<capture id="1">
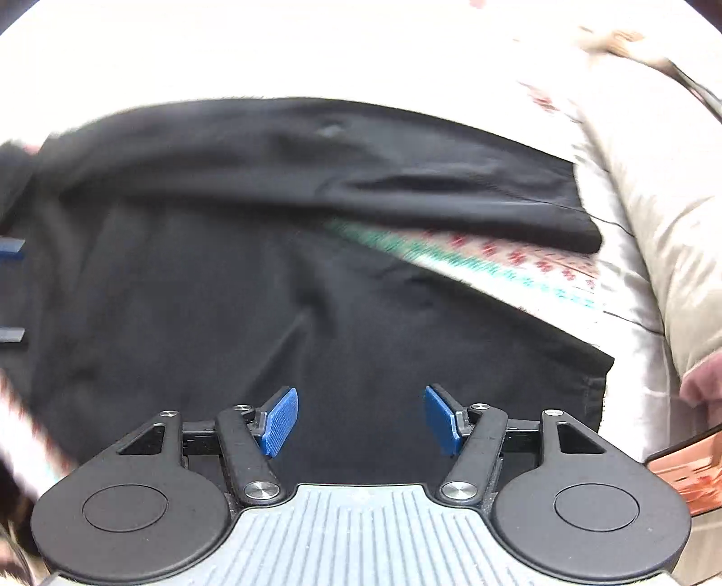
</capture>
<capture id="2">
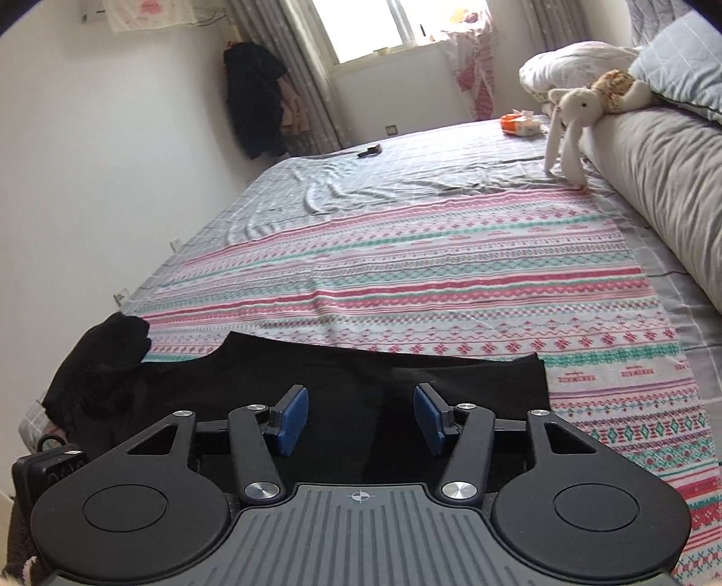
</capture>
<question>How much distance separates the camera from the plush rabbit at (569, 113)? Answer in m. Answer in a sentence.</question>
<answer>From the lens, the plush rabbit at (569, 113) is about 0.482 m away.</answer>
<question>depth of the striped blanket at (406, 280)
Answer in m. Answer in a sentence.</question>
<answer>The striped blanket at (406, 280) appears at a camera distance of 0.487 m.</answer>
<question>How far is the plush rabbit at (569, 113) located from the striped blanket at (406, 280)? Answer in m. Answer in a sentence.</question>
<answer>The direct distance between the plush rabbit at (569, 113) and the striped blanket at (406, 280) works out to 0.482 m.</answer>
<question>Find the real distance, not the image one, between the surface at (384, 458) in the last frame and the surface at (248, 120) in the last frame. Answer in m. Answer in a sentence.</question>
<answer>The surface at (384, 458) in the last frame and the surface at (248, 120) in the last frame sit about 2.487 m from each other.</answer>
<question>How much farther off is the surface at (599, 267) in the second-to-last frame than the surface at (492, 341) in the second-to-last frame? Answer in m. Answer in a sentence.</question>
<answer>The surface at (599, 267) in the second-to-last frame is farther from the camera than the surface at (492, 341) in the second-to-last frame by 0.047 m.</answer>
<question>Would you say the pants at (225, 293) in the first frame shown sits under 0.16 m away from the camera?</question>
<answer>Nope</answer>
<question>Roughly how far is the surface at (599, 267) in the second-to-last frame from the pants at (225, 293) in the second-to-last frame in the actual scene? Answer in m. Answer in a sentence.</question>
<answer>The segment joining the surface at (599, 267) in the second-to-last frame and the pants at (225, 293) in the second-to-last frame has a length of 0.365 m.</answer>
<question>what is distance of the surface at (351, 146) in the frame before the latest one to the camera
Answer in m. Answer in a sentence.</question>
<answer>The surface at (351, 146) in the frame before the latest one appears at a camera distance of 0.341 m.</answer>
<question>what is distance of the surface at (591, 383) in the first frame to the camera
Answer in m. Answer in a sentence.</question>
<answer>The range from the camera to the surface at (591, 383) in the first frame is 0.223 m.</answer>
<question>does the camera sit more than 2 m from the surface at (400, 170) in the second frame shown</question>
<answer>Nope</answer>
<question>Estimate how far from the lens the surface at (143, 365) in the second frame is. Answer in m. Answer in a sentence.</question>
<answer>The distance from the camera to the surface at (143, 365) in the second frame is 0.511 m.</answer>
